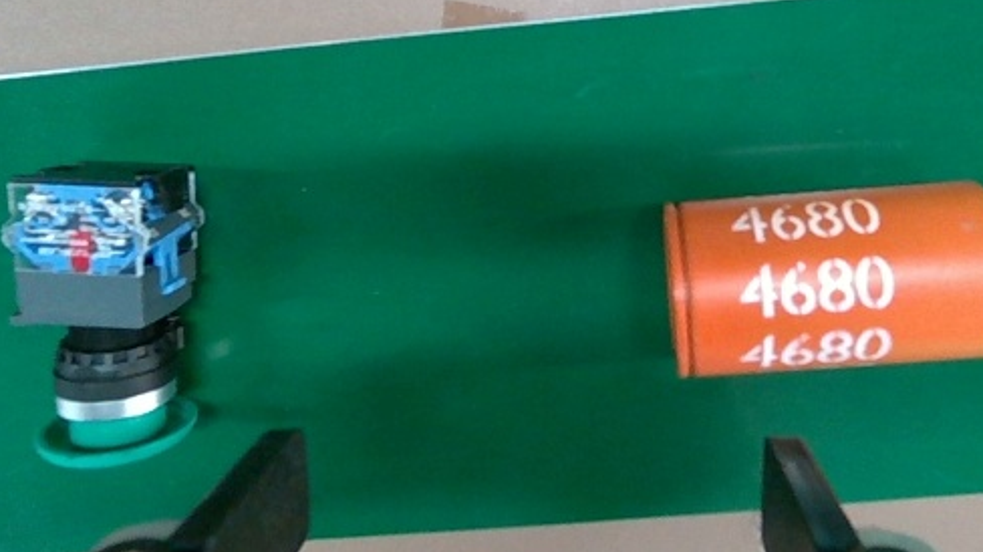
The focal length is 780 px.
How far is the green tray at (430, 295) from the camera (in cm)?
22.7
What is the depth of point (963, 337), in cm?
18.4
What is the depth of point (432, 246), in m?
0.219
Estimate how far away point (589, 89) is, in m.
0.211
